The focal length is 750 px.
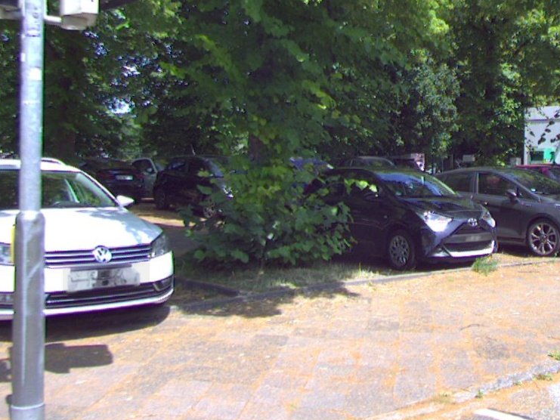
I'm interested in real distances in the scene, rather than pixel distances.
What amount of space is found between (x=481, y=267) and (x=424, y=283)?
1292 millimetres

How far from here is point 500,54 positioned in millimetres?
29479

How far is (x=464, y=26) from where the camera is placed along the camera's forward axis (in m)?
30.3

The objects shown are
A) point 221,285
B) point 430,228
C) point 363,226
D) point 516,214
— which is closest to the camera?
point 221,285

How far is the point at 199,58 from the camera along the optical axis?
9173 mm

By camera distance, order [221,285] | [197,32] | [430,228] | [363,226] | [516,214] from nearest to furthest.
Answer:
[197,32] → [221,285] → [430,228] → [363,226] → [516,214]

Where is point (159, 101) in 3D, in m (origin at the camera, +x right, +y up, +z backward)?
(-1.42, 1.26, -9.19)

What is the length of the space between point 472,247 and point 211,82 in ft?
14.2

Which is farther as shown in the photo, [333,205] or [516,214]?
[516,214]

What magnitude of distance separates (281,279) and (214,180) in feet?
5.16

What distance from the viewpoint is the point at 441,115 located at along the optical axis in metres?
50.5

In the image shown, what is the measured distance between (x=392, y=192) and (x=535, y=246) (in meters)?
3.04

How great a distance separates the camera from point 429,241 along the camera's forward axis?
32.9ft

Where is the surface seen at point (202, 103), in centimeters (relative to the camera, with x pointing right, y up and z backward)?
(-91, 125, -918)

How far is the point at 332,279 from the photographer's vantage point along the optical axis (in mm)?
8218

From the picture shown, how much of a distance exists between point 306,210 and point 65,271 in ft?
9.82

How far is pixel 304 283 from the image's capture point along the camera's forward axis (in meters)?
7.97

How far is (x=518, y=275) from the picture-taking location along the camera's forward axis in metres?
9.06

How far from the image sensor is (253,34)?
28.5 feet

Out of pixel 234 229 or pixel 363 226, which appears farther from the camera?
pixel 363 226

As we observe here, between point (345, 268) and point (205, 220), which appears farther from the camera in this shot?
point (345, 268)

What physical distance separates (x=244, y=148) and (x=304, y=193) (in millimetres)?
928

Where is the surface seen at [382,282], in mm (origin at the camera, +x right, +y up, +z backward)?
(1161, -791, -8433)
